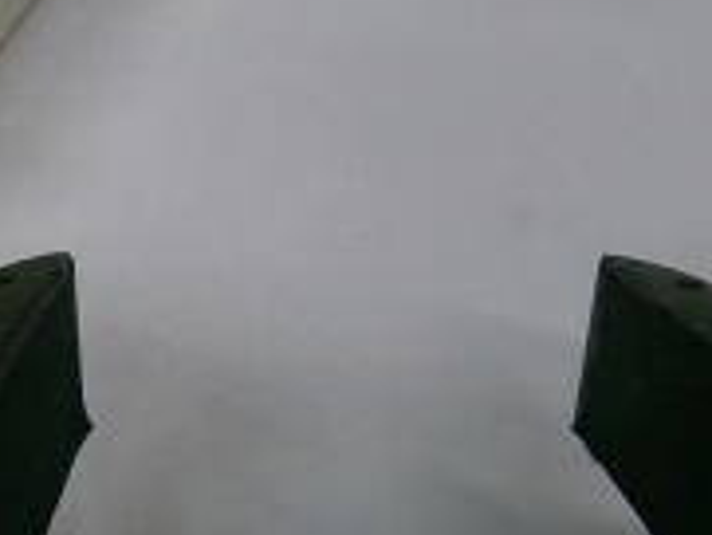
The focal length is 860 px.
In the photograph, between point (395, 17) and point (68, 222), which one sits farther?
point (395, 17)

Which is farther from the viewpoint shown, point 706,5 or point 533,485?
point 706,5

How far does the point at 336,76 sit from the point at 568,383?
74 millimetres

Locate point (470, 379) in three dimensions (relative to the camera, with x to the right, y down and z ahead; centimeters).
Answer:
(1.6, 1.7, 12.8)

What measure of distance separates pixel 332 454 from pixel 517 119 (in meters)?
0.077

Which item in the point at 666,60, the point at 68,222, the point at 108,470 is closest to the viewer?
the point at 108,470

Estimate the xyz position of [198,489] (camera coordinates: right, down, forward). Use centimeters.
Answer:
(-2.2, 3.0, 11.4)

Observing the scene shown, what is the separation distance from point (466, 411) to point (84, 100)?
0.299ft

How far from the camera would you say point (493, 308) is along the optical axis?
0.448ft

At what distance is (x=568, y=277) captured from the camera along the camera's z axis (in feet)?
0.464

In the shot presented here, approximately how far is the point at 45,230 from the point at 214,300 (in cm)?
3.2

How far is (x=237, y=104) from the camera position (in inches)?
6.31

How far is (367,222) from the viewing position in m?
0.145

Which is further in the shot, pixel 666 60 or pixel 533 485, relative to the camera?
pixel 666 60

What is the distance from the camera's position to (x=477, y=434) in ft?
0.403

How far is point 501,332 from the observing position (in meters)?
0.134

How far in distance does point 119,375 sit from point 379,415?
0.038m

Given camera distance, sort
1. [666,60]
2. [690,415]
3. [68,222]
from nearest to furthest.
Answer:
[690,415], [68,222], [666,60]

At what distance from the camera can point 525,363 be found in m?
0.131

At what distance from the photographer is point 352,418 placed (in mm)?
122

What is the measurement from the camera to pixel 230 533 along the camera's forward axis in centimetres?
11.0

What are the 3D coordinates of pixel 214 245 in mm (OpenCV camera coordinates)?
(-24, -4, 139)

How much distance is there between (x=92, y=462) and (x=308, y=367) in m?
0.034
